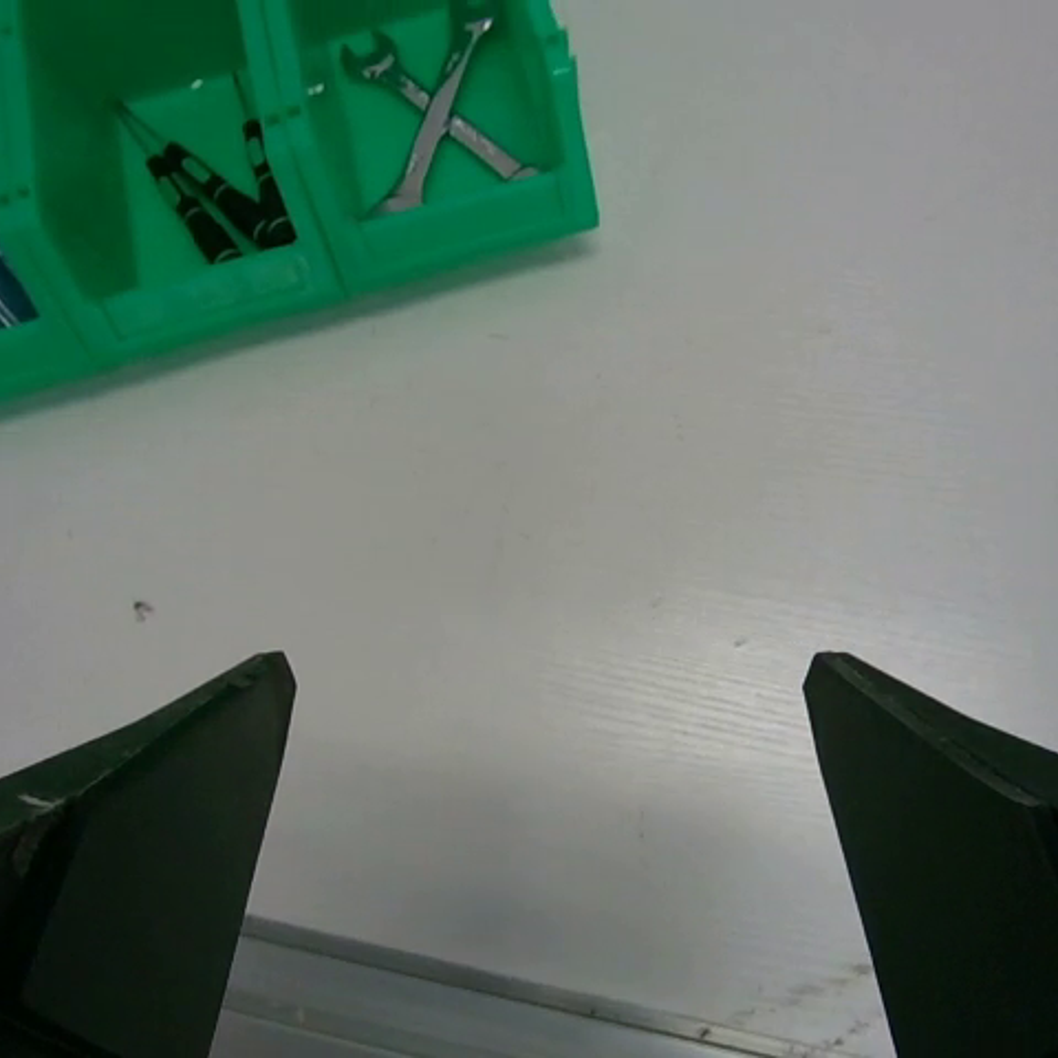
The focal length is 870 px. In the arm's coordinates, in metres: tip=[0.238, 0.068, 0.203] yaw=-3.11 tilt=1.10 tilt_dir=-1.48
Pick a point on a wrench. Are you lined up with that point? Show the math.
Wrench: at (378, 67)
Where the gripper would land if it went straight down: (611, 726)
Gap right in the picture ≈ -0.113 m
Gap up in the picture ≈ 0.337 m
Picture right, in the arm's axes = (cos(yaw), sin(yaw)) = (cos(-3.11), sin(-3.11)) = (-1.000, -0.032)
Picture up, in the arm's axes = (-sin(yaw), cos(yaw)) = (0.032, -1.000)
Move = gap right × picture right + gap up × picture up = -0.113 × (-1.000, -0.032) + 0.337 × (0.032, -1.000) = (0.124, -0.333) m
New position = tip + move = (0.238, 0.068) + (0.124, -0.333) = (0.362, -0.265) m
Distance to move = √(0.124² + (-0.333)²) = 0.355 m
Lined up (within 0.02 m)? 0.355 ≥ 0.02, so no
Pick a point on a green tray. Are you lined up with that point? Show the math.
Green tray: at (9, 93)
Where the gripper would land if it went straight down: (611, 726)
Gap right in the picture ≈ -0.253 m
Gap up in the picture ≈ 0.270 m
Picture right, in the arm's axes = (cos(yaw), sin(yaw)) = (cos(-3.11), sin(-3.11)) = (-1.000, -0.032)
Picture up, in the arm's axes = (-sin(yaw), cos(yaw)) = (0.032, -1.000)
Move = gap right × picture right + gap up × picture up = -0.253 × (-1.000, -0.032) + 0.270 × (0.032, -1.000) = (0.262, -0.262) m
New position = tip + move = (0.238, 0.068) + (0.262, -0.262) = (0.500, -0.194) m
Distance to move = √(0.262² + (-0.262)²) = 0.371 m
Lined up (within 0.02 m)? 0.371 ≥ 0.02, so no
